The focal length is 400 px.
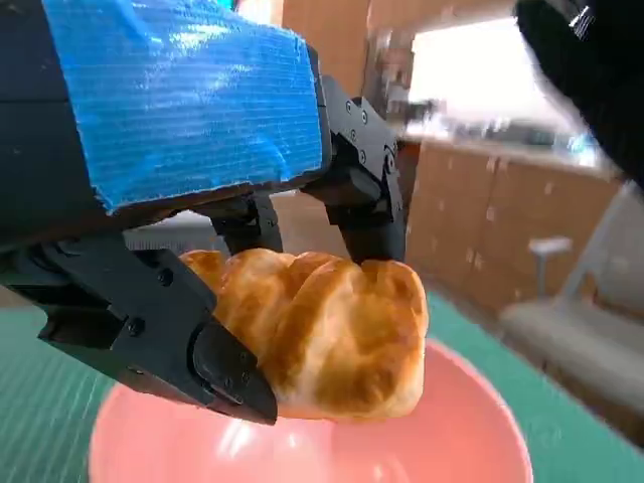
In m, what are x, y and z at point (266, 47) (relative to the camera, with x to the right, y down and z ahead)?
(-0.010, -0.037, 0.075)

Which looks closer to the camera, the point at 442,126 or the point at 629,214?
the point at 629,214

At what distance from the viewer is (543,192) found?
5.104 ft

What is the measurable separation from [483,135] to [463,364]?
2152mm

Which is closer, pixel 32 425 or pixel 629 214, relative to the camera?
pixel 32 425

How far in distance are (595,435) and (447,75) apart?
8.202 ft

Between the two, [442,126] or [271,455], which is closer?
[271,455]

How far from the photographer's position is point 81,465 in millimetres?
249

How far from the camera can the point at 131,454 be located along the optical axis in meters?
0.168

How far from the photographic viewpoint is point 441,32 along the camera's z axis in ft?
8.061

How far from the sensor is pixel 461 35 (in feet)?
7.594

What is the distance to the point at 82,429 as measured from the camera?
27.6cm

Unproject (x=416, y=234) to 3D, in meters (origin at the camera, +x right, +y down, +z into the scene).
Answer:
(0.565, -0.054, 2.342)

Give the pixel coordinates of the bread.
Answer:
[322,331]

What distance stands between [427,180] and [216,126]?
230.4cm

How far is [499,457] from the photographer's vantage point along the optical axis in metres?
0.194

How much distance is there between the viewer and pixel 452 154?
2.068 metres

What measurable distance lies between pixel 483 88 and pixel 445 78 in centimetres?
35.6
